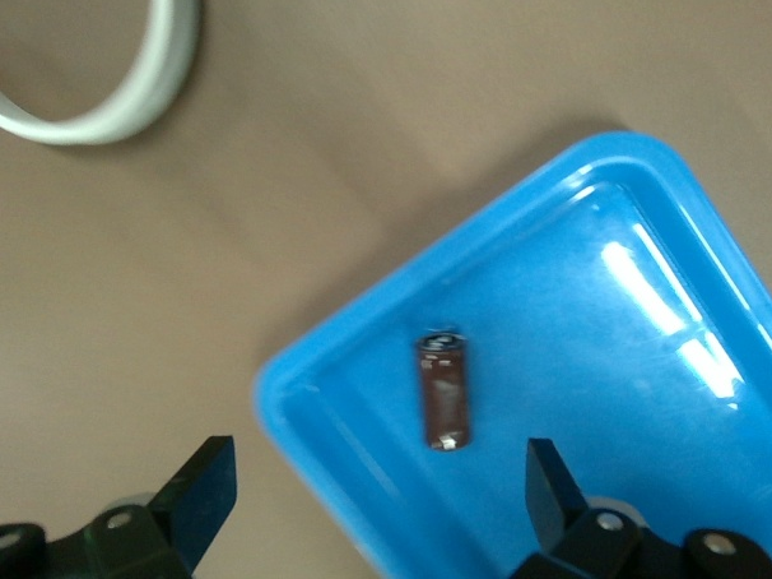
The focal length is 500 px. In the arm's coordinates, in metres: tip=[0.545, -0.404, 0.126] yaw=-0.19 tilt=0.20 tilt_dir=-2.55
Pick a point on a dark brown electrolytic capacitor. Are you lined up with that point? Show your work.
Dark brown electrolytic capacitor: at (440, 352)
Spot straight below the gripper: (421, 348)
Gap right in the image: about 0.010 m
Gap up in the image: about -0.001 m
Image right, in the arm's axes = (cos(yaw), sin(yaw)) = (cos(-0.19), sin(-0.19)) = (0.982, -0.189)
Image up, in the arm's axes = (-sin(yaw), cos(yaw)) = (0.189, 0.982)
Move = gap right * image right + gap up * image up = 0.010 * (0.982, -0.189) + (-0.001) * (0.189, 0.982) = (0.010, -0.003) m
New position = tip + move = (0.545, -0.404) + (0.010, -0.003) = (0.555, -0.407) m
Distance to move = sqrt(0.010^2 + (-0.003)^2) = 0.010 m
Lined up (within 0.02 m)? 0.010 < 0.02, so yes
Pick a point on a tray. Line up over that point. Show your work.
Tray: at (629, 339)
Spot straight below the gripper: (421, 348)
Gap right in the image: about 0.113 m
Gap up in the image: about 0.001 m
Image right, in the arm's axes = (cos(yaw), sin(yaw)) = (cos(-0.19), sin(-0.19)) = (0.982, -0.189)
Image up, in the arm's axes = (-sin(yaw), cos(yaw)) = (0.189, 0.982)
Move = gap right * image right + gap up * image up = 0.113 * (0.982, -0.189) + 0.001 * (0.189, 0.982) = (0.111, -0.020) m
New position = tip + move = (0.545, -0.404) + (0.111, -0.020) = (0.656, -0.424) m
Distance to move = sqrt(0.111^2 + (-0.020)^2) = 0.113 m
Lined up before the move (within 0.02 m)? 0.113 >= 0.02, so no
